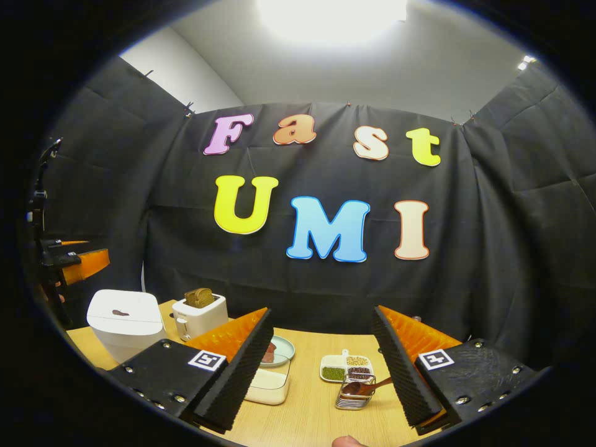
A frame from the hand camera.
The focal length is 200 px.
> At what distance from the camera does the surface at column 475, row 250 appear?
A. 63.7 cm
B. 36.4 cm
A. 63.7 cm
> Which has the larger distance to the camera, the divided grain tray @ column 347, row 367 or the toaster @ column 200, row 313?
A. the divided grain tray
B. the toaster
B. the toaster
> Any idea how far the divided grain tray @ column 347, row 367 is from the surface at column 431, row 310?
A. 34.7 cm
B. 12.7 cm
C. 21.0 cm
D. 57.1 cm
D. 57.1 cm
> The plate @ column 282, row 349 or the surface at column 281, row 249, farther from camera?
A. the surface at column 281, row 249
B. the plate @ column 282, row 349
A. the surface at column 281, row 249
> How much further away from here is the surface at column 401, row 123 than the surface at column 431, row 310?
A. 12.1 cm
B. 25.3 cm
B. 25.3 cm
> I want to know how far the surface at column 338, row 195 is from the camera.
A. 95.7 cm
B. 55.6 cm
C. 164.5 cm
D. 283.0 cm
A. 95.7 cm
> What's the camera's distance to the surface at column 423, row 106?
A. 194.6 cm
B. 382.1 cm
A. 194.6 cm
> How far is the surface at column 303, row 246 from me, looking through this camera?
A. 94.0 cm
B. 190.8 cm
C. 387.0 cm
D. 46.4 cm
A. 94.0 cm
